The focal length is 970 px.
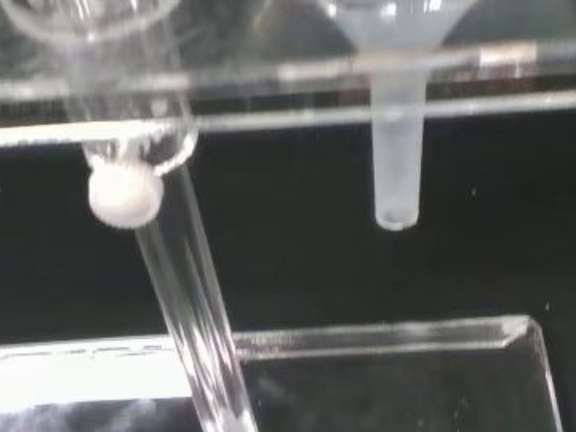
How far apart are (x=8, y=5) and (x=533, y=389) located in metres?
0.209

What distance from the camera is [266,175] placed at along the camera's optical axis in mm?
405

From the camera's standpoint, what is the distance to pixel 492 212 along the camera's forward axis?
1.225 ft

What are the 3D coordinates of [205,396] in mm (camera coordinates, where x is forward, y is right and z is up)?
(272, -23, -51)

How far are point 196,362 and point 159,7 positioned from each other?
118mm

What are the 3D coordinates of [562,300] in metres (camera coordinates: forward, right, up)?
(0.339, 0.094, -0.029)

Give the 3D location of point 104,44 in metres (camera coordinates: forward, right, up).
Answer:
(0.164, -0.031, 0.029)

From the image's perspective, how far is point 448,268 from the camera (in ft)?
1.169

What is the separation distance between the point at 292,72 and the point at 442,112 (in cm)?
2.4

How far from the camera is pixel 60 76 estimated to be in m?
0.158

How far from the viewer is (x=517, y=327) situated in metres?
0.329

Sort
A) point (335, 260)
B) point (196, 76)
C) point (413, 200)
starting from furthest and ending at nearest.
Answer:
point (335, 260) > point (413, 200) > point (196, 76)

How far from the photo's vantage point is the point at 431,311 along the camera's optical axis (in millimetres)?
343

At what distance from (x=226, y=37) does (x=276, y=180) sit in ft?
0.791

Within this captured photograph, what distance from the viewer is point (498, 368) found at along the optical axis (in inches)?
12.57

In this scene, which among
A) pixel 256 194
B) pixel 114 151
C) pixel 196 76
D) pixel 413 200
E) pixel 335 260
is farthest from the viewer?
pixel 256 194

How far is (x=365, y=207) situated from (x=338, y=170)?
2.5cm

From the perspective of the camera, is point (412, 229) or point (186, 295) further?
point (412, 229)

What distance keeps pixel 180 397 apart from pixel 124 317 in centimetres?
4.7

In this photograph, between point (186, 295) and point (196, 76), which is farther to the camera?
point (186, 295)

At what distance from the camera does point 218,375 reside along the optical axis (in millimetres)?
266

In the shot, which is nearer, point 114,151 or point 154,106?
point 154,106

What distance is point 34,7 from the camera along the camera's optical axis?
174 mm
